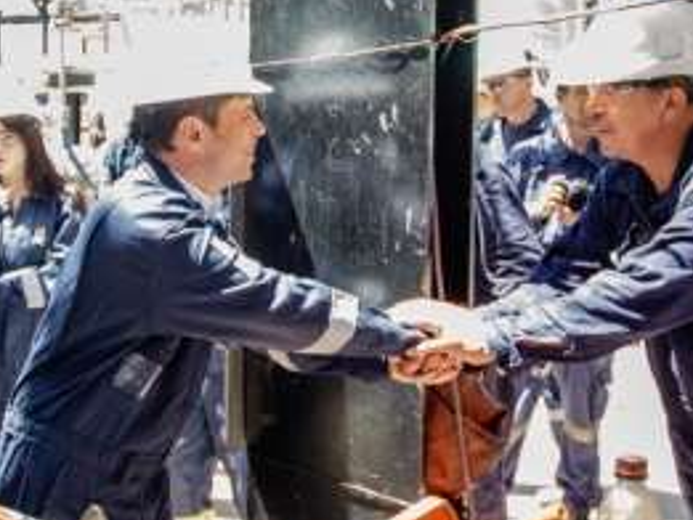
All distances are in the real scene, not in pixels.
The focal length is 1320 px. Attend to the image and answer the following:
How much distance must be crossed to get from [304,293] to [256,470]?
801 mm

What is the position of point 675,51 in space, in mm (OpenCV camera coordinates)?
(861, -541, 3525)

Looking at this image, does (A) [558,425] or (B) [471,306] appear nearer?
(B) [471,306]

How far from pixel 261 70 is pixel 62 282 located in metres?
0.73

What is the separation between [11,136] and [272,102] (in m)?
2.77

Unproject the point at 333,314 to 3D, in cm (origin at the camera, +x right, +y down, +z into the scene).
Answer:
(-3, 12, 293)

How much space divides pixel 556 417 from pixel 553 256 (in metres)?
3.07

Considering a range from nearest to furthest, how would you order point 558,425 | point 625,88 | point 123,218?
point 123,218
point 625,88
point 558,425

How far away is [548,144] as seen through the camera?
22.5 ft

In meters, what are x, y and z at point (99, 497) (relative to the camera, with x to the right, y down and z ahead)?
(-0.58, 0.56, 3.04)

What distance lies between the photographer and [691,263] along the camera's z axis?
3.29 metres

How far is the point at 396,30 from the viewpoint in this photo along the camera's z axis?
309cm

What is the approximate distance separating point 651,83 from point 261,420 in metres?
1.37

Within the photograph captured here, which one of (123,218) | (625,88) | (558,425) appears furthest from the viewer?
(558,425)

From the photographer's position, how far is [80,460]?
302 cm

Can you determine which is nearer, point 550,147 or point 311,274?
point 311,274

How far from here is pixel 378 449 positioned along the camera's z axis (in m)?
3.30

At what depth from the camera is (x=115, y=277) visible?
3.01 m

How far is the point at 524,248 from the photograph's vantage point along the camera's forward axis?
5690 mm

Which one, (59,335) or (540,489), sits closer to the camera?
(59,335)

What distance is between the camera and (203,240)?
9.77 ft

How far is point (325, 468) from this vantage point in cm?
340

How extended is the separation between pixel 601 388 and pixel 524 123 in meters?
1.62
